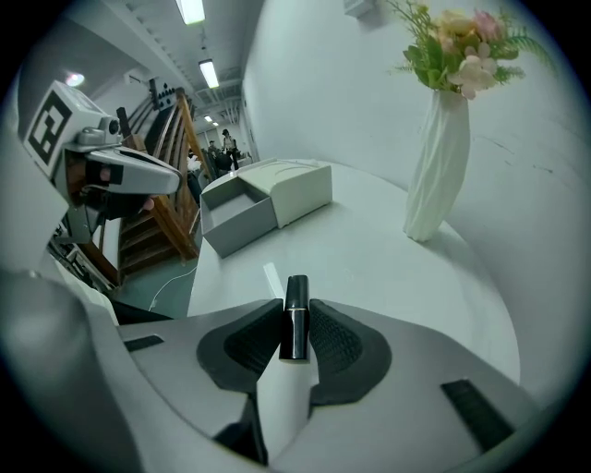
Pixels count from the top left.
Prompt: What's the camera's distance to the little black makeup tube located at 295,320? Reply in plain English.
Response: That's 10.7 centimetres.

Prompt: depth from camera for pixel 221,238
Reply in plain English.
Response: 20.5 centimetres from the camera.

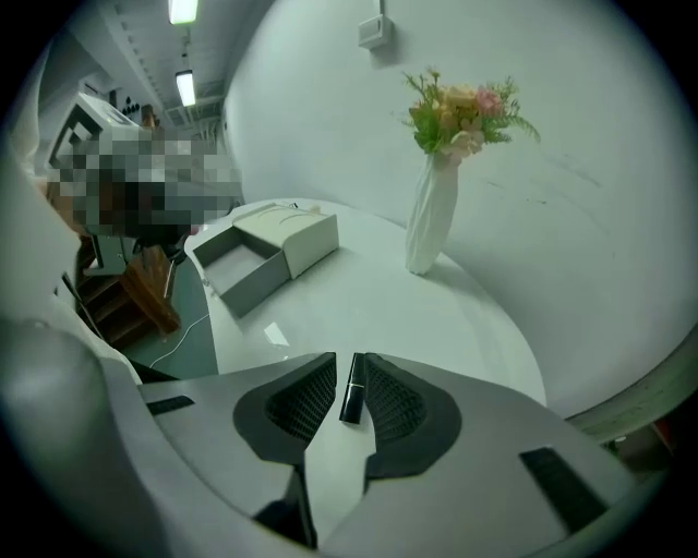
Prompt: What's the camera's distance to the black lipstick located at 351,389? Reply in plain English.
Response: That's 15.5 centimetres.

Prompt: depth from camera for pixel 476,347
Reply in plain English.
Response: 19.2 centimetres from the camera.

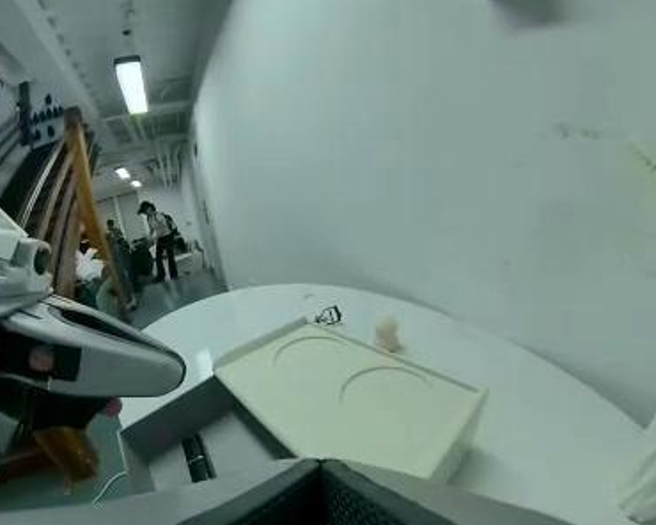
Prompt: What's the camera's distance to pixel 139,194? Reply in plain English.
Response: That's 410.7 centimetres.

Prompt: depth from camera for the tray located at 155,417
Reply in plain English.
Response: 21.8 centimetres from the camera.

